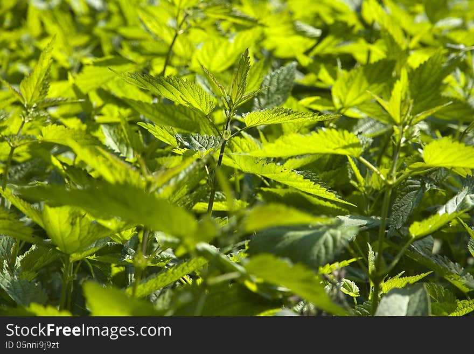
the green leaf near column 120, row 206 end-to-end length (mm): 97
